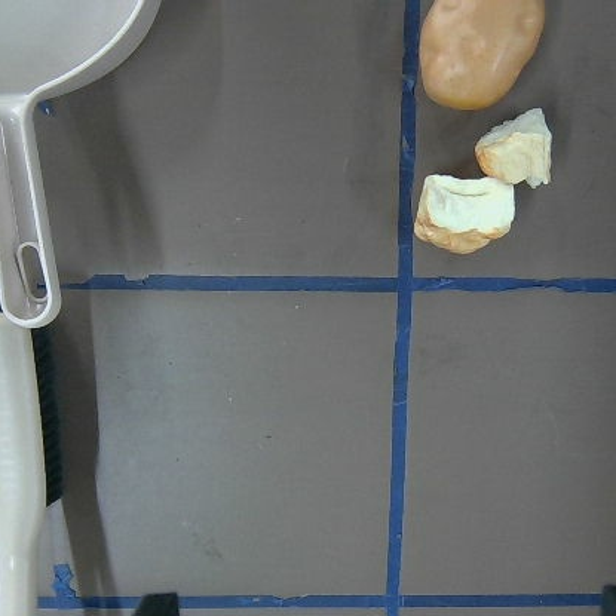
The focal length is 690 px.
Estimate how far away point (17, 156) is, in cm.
37.4
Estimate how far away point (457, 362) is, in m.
0.485
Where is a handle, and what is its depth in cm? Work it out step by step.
Position in the image: (6, 126)
Endpoints: (0, 102), (34, 327)
Span in pixels = sqrt((34 - 0)**2 + (327 - 102)**2) = 228 px
Physical span ~ 12.4 cm
Distance = focal length * physical span / span in pixels = 690 * 12.4 / 228 = 37.5 cm
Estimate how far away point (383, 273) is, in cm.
47.0
